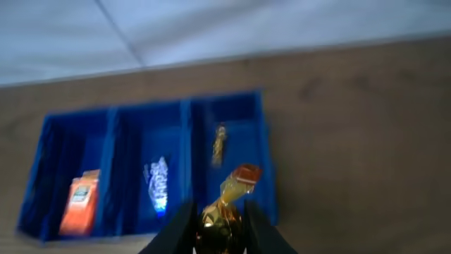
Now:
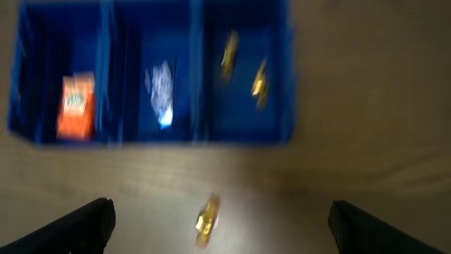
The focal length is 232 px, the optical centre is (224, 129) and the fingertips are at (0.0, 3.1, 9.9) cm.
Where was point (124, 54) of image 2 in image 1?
[125, 152]
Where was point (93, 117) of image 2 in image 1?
[94, 211]
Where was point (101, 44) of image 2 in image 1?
[106, 143]
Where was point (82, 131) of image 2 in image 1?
[83, 225]
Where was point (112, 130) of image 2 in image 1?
[111, 223]
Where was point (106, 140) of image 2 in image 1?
[105, 233]
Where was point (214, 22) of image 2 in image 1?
[203, 120]
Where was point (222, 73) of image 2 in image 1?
[213, 161]
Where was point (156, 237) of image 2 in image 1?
out of view
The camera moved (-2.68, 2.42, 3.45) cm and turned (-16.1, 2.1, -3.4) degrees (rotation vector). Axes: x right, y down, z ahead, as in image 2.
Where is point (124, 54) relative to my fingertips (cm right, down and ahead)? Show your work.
In image 1: (125, 152)
Lens distortion: small
With the camera's turn undone = (125, 152) rotated by (16.1, -2.1, 3.4) degrees = (114, 80)
Shift in y = 80 - 54 = 26 px
Pixels from centre = 80 - 129 = -49 px
Depth = (focal length * move down - pixels from centre * move ahead) / shift = (232 * 2.42 - (-49) * 3.45) / 26 = (561.44 - (-169.05)) / 26 = 730.49 / 26 = 28.1 cm
Right of the camera = (x - centre x) * depth / focal length = (124 - 224) * 28.1 / 232 = -12.1 cm
Down from the camera = (y - centre y) * depth / focal length = (54 - 129) * 28.1 / 232 = -9.1 cm
Offset = (right, down, depth) - fingertips = (-12.1, -9.1, 28.1) - (0.0, 3.1, 9.9) = (-12.1, -12.2, 18.2) cm
Between the fingers? no
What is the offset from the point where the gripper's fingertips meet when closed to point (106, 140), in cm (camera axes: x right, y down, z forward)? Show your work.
In image 1: (105, 233)
Lens distortion: small, but the shift is too small to rely on once the turn is undone
Estimated depth ~ 24.8 cm
Right of the camera = (x - centre x) * depth / focal length = (106 - 224) * 24.8 / 232 = -12.6 cm
Down from the camera = (y - centre y) * depth / focal length = (140 - 129) * 24.8 / 232 = 1.2 cm
Offset = (right, down, depth) - fingertips = (-12.6, 1.2, 24.8) - (0.0, 3.1, 9.9) = (-12.6, -1.9, 14.9) cm
Between the fingers? no
